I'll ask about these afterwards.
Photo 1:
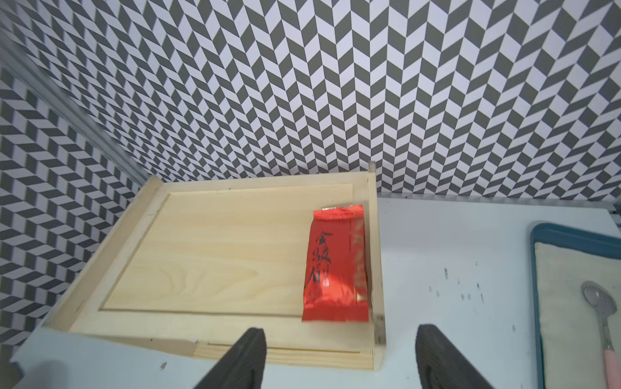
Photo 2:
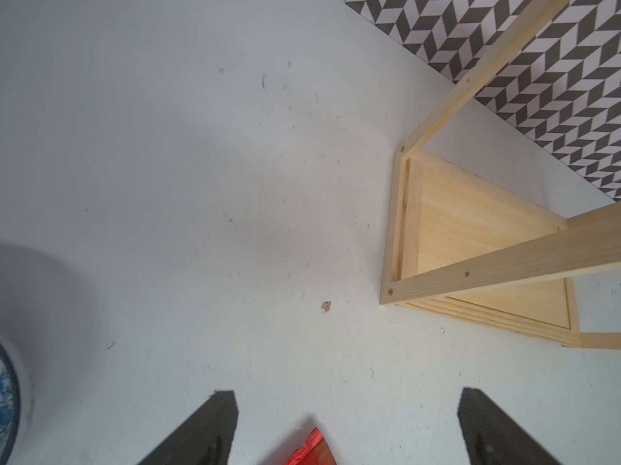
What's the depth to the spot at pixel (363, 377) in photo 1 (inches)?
12.7 inches
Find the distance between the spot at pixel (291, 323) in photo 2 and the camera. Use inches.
9.4 inches
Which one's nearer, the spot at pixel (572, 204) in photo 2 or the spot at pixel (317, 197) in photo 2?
the spot at pixel (317, 197) in photo 2
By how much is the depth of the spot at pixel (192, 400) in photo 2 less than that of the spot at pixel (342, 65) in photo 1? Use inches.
6.2 inches
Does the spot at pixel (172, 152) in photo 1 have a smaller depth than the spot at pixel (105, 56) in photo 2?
nope
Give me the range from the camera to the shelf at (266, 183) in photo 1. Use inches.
11.9 inches
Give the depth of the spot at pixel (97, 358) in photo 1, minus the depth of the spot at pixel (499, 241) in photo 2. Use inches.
3.4 inches
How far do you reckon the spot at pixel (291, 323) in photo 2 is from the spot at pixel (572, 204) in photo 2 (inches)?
21.5 inches
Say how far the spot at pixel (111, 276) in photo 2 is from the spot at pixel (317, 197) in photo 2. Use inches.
7.3 inches
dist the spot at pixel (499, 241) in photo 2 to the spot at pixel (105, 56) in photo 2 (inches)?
18.3 inches
